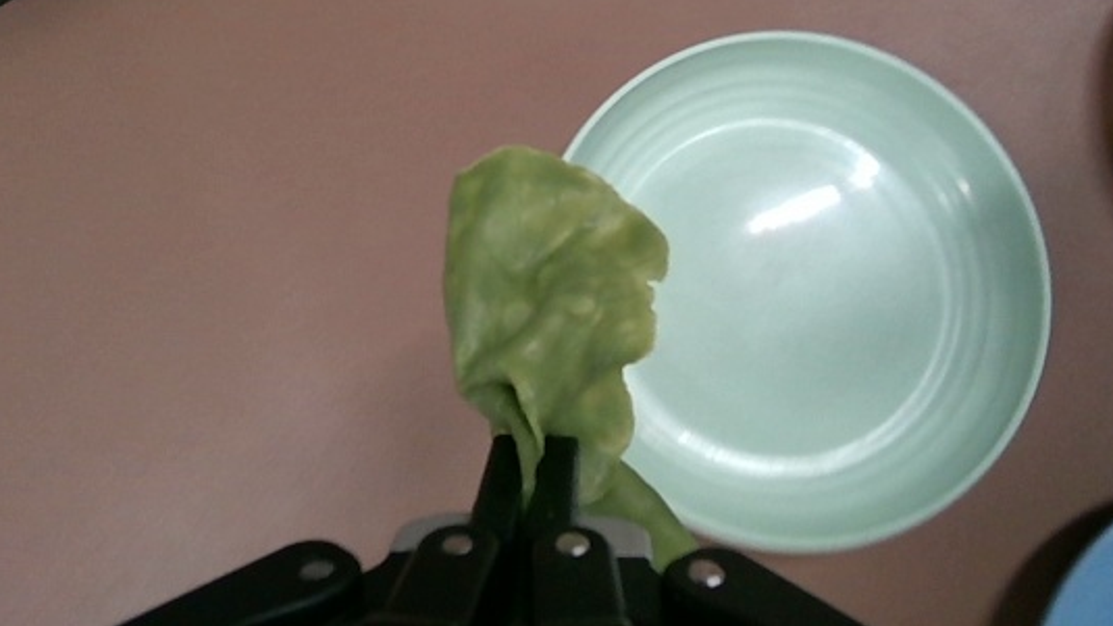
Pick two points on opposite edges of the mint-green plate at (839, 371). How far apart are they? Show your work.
Physical size: about 19.5 cm
Edge pixels: (770, 34), (875, 539)
Apparent size = sqrt((875 - 770)^2 + (539 - 34)^2) = 516 px
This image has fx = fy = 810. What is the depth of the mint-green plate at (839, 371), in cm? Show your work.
Depth = focal length * physical size / apparent size = 810 * 19.5 / 516 = 30.6 cm
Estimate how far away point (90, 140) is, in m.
0.349
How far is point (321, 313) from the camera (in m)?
0.333
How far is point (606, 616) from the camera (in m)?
0.095
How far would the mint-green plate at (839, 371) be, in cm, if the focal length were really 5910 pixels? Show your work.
Depth = focal length * physical size / apparent size = 5910 * 19.5 / 516 = 223.3 cm
